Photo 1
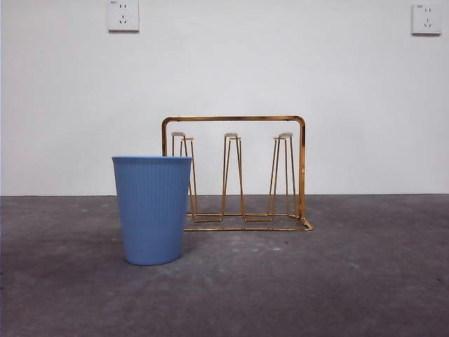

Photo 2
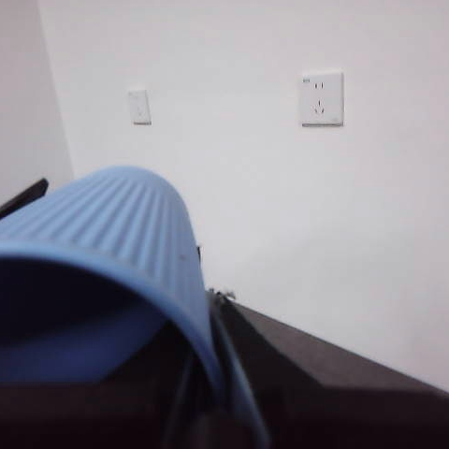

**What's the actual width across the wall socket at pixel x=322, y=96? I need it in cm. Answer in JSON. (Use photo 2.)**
{"value_cm": 8.2}

